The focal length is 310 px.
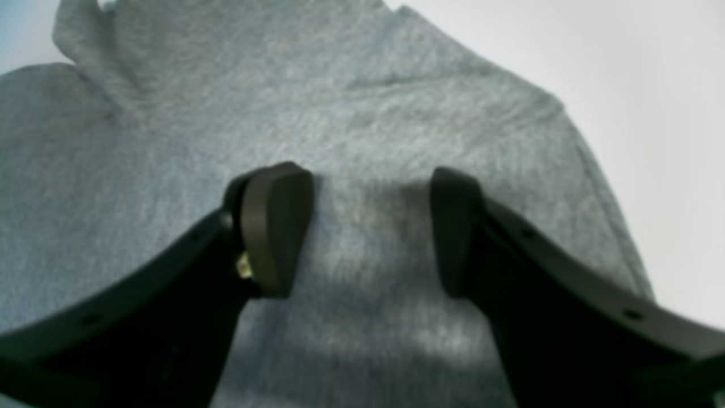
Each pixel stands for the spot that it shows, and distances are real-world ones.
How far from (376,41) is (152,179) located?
137 millimetres

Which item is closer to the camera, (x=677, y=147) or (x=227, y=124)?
(x=677, y=147)

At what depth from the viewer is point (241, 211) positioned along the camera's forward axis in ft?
0.270

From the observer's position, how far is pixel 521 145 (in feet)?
0.396

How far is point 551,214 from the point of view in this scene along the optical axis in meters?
0.113

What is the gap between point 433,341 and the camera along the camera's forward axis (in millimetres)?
112

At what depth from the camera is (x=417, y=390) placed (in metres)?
0.111

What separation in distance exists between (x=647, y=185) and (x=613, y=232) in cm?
2.0

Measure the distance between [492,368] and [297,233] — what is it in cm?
8.1

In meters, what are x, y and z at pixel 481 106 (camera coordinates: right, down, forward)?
(0.046, -0.039, 0.125)

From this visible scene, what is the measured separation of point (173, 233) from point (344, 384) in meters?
0.109

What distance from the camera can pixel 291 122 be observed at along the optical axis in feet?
0.490

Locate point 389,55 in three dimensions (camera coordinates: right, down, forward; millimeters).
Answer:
(10, -67, 139)

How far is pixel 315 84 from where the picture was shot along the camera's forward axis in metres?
0.151

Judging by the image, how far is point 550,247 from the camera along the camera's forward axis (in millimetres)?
72
